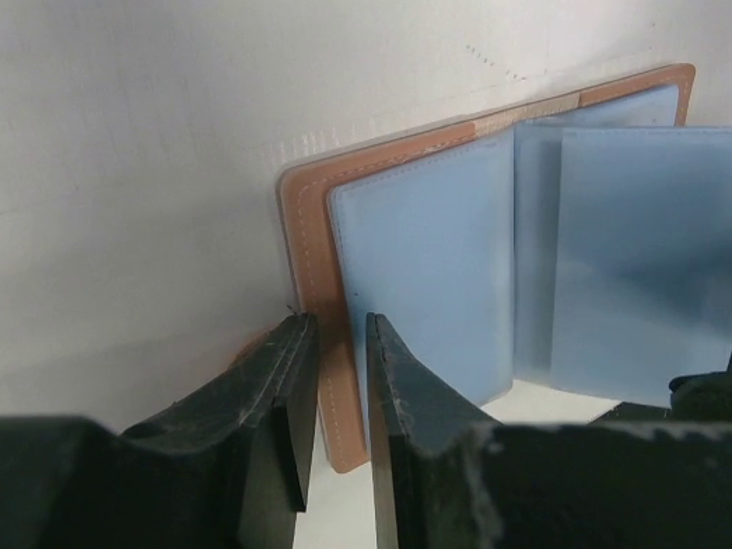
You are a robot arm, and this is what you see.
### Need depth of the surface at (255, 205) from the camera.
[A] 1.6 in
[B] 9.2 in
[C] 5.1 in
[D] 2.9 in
[C] 5.1 in

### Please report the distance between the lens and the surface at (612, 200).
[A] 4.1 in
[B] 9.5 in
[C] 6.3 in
[C] 6.3 in

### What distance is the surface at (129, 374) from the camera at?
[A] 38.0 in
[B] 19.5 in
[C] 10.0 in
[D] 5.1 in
[D] 5.1 in

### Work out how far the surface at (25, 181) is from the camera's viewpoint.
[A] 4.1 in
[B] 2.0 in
[A] 4.1 in

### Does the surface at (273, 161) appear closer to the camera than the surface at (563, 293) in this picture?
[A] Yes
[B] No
[A] Yes

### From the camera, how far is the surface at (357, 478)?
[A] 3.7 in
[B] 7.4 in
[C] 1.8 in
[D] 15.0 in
[B] 7.4 in

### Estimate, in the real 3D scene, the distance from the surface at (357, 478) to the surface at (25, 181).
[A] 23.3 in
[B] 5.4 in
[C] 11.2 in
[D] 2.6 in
[B] 5.4 in

